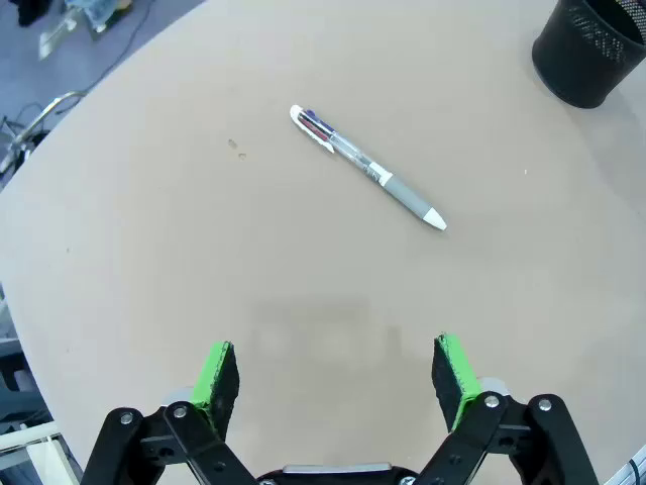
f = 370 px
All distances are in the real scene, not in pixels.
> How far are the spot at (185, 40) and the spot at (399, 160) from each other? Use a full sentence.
The spot at (185, 40) and the spot at (399, 160) sit about 23.0 cm from each other.
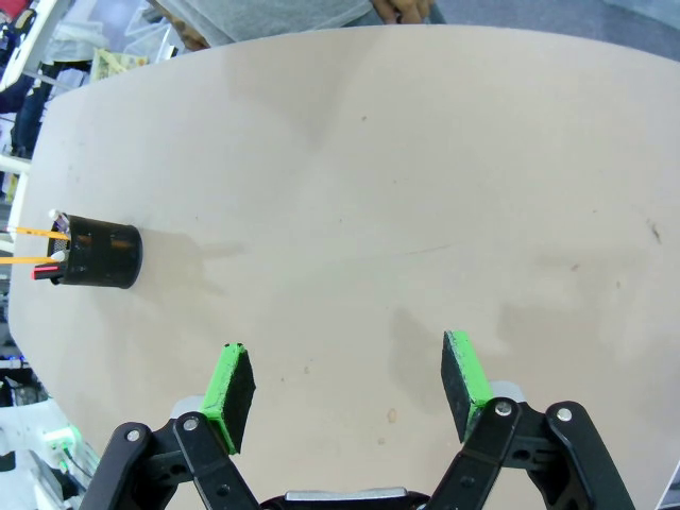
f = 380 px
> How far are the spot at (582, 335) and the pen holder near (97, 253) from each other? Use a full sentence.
The spot at (582, 335) and the pen holder near (97, 253) sit about 44.6 cm from each other.
